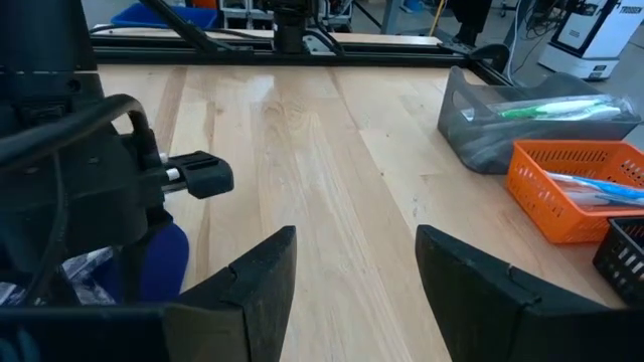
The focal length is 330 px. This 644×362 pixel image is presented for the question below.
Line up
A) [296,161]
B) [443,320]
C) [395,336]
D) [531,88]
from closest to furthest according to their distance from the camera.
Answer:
[443,320] < [395,336] < [296,161] < [531,88]

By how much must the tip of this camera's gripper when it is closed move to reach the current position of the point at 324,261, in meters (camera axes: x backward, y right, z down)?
(-0.170, -0.010, 0.050)

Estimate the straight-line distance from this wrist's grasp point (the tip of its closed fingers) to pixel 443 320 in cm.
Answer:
3.6

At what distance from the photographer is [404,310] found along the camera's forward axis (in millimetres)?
254

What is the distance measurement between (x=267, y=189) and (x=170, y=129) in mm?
161

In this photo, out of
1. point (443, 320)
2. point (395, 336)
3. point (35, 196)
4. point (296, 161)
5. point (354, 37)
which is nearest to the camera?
point (443, 320)

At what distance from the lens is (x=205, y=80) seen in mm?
504

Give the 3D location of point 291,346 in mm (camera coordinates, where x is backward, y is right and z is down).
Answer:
(-225, -22, 114)

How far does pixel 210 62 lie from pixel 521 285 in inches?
22.66

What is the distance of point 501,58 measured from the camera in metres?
0.656

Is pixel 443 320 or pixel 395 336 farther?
pixel 395 336

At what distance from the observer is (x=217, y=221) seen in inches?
11.82

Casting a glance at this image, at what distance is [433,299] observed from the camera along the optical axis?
0.092 m

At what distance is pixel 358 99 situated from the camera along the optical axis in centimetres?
51.1

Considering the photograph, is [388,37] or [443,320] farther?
[388,37]

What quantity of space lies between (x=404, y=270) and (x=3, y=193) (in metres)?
0.258

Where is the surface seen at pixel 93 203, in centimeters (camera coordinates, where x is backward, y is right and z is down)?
(-13.1, -9.3, 0.8)

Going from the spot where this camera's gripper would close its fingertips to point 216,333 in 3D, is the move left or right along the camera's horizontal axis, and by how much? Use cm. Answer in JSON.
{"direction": "left", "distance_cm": 2.6}

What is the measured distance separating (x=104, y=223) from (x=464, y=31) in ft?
10.645

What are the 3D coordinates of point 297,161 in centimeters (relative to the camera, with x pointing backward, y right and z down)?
(-37.9, -3.0, -2.5)

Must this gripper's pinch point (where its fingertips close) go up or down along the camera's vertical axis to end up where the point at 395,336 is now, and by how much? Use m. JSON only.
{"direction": "down", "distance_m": 0.094}

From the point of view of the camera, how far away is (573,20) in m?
2.931

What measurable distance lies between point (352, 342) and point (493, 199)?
236 mm

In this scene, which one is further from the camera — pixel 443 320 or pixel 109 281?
pixel 109 281

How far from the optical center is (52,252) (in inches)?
4.89

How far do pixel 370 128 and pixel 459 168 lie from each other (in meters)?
0.127

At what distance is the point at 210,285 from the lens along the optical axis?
65 mm
